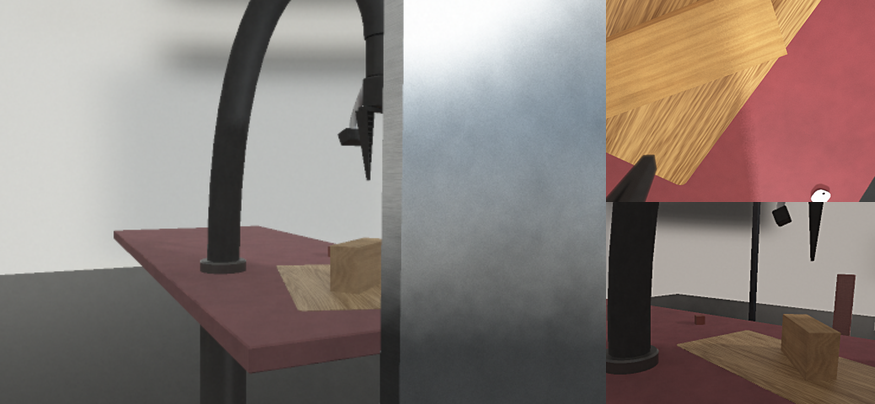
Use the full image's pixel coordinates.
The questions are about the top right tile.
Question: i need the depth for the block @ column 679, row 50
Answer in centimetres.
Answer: 16.9

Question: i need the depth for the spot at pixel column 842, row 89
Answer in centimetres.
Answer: 26.4

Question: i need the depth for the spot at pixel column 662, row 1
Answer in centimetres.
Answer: 22.3

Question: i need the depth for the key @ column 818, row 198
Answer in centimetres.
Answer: 32.5

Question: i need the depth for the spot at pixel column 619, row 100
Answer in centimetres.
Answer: 18.4

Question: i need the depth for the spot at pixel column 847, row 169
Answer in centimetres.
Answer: 31.0

